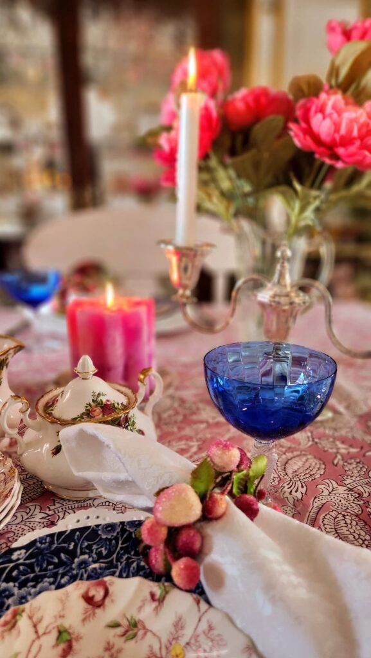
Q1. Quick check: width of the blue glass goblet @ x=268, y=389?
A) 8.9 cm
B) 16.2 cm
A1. A)

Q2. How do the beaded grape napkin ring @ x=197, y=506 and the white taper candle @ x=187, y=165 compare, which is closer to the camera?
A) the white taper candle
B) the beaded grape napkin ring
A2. B)

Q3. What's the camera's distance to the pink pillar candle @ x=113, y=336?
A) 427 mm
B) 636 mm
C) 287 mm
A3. B)

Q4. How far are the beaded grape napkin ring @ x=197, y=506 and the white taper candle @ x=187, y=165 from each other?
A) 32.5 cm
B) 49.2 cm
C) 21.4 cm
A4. A)

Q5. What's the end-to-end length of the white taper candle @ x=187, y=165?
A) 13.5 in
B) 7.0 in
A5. B)

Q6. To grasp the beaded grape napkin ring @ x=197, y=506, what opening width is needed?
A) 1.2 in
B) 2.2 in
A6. B)

